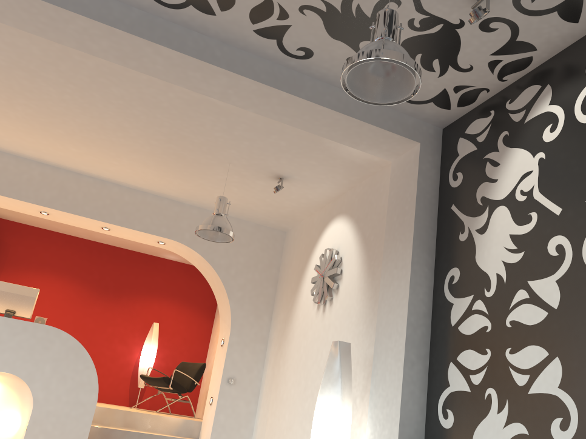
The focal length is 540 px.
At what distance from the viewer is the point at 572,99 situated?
3.09 m

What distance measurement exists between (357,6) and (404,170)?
1.47 metres

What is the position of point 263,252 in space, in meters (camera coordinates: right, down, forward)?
(-0.38, 0.43, 6.98)

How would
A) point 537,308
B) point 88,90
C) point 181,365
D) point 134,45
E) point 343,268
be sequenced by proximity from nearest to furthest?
1. point 537,308
2. point 134,45
3. point 88,90
4. point 343,268
5. point 181,365

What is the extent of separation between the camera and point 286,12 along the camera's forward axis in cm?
333

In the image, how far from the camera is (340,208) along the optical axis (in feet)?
18.8

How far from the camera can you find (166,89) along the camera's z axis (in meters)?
4.36

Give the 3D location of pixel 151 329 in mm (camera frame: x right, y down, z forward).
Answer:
(-2329, 1811, 8866)

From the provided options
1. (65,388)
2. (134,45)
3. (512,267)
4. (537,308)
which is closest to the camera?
(537,308)

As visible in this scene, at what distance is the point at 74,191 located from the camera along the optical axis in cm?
627

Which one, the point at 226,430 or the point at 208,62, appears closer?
the point at 208,62

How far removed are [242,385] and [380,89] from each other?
184 inches

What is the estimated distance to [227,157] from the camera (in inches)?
211

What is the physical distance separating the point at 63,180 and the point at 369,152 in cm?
376

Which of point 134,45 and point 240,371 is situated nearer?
point 134,45

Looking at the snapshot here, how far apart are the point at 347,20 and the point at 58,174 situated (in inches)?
168

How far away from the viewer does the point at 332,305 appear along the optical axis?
5282mm

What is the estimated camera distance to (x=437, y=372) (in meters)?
3.54

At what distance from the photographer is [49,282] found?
28.4 ft

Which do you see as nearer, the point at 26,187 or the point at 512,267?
the point at 512,267

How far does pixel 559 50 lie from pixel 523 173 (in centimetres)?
78

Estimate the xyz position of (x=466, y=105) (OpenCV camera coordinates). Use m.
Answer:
(1.27, -0.84, 3.95)

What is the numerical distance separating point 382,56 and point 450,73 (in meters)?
1.45
